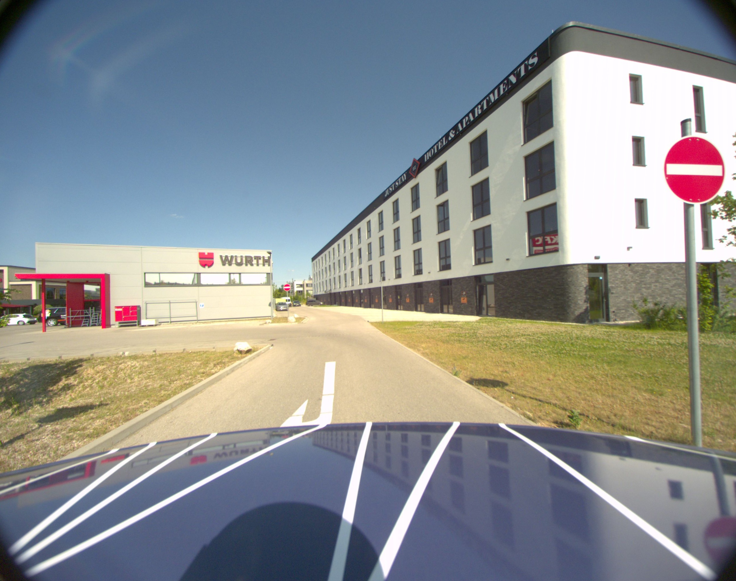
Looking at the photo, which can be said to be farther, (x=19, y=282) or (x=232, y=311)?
(x=19, y=282)

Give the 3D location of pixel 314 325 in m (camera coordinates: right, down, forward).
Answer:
(-3.69, 2.20, 17.47)

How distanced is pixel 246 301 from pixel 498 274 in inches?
845

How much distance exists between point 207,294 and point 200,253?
145 inches

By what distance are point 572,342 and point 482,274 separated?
10259mm

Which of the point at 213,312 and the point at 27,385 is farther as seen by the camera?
the point at 213,312

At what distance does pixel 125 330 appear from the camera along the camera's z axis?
1899 centimetres

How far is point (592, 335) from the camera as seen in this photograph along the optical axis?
29.8ft

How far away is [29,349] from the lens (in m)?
12.9

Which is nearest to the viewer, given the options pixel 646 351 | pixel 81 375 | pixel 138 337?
pixel 646 351

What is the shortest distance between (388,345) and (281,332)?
8.10 meters

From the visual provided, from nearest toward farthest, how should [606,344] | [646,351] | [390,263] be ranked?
[646,351] → [606,344] → [390,263]

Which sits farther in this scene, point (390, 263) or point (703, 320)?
point (390, 263)

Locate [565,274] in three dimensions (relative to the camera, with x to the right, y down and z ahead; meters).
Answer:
(9.63, -0.93, 12.69)

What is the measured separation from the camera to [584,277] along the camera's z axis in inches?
483

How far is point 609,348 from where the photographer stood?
7.08m

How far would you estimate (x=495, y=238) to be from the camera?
651 inches

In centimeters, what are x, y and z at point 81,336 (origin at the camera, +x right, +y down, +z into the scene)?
(-1896, 281, 1704)

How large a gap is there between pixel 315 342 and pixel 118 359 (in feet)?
23.4

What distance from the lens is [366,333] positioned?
42.8 feet

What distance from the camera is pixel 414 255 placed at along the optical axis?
25972mm

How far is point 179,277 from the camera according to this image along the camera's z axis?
74.7 ft

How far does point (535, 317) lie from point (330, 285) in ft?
164
